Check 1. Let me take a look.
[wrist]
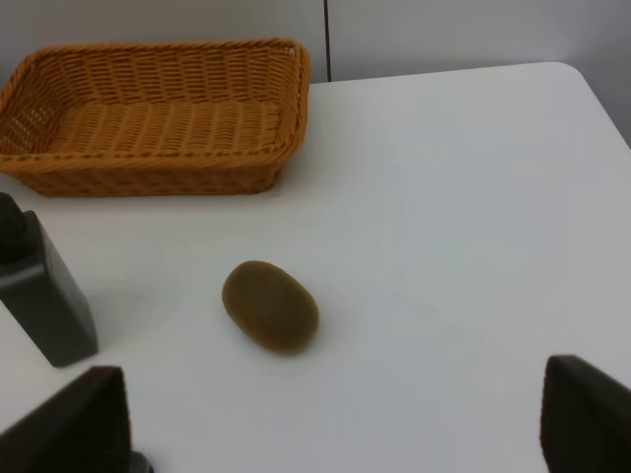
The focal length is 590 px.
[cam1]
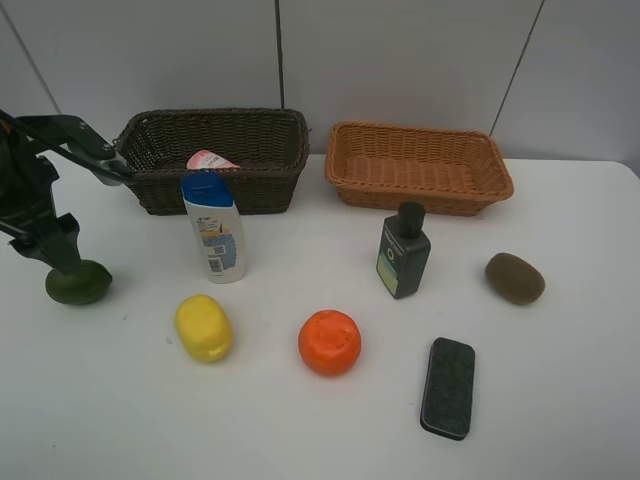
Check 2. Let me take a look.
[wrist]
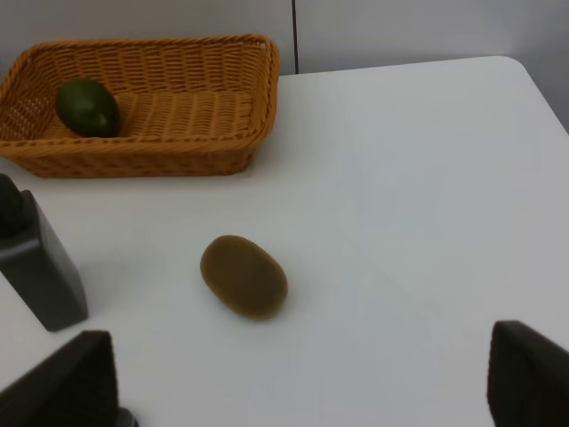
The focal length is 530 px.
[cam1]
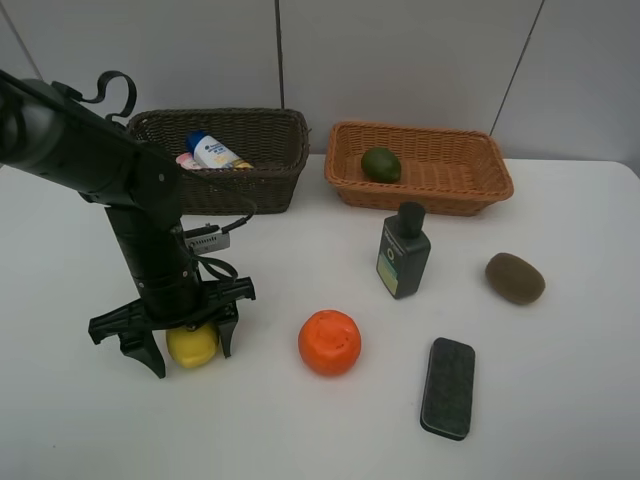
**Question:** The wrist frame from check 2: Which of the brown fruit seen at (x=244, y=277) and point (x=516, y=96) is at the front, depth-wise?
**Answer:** Between the brown fruit seen at (x=244, y=277) and point (x=516, y=96), the lens is nearest to the brown fruit seen at (x=244, y=277).

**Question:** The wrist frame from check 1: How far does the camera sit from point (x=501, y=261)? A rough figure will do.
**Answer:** Point (x=501, y=261) appears at a camera distance of 489 millimeters.

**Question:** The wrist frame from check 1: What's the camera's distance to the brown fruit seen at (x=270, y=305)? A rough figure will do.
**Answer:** The camera depth at the brown fruit seen at (x=270, y=305) is 425 millimeters.

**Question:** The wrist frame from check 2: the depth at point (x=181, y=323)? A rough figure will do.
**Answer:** Measured from the camera, point (x=181, y=323) is 444 millimeters away.

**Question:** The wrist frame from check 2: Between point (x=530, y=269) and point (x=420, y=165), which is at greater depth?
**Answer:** Of point (x=530, y=269) and point (x=420, y=165), the one sitting further away is point (x=420, y=165).

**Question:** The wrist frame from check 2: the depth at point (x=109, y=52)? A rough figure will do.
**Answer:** The camera is separated from point (x=109, y=52) by 635 millimeters.

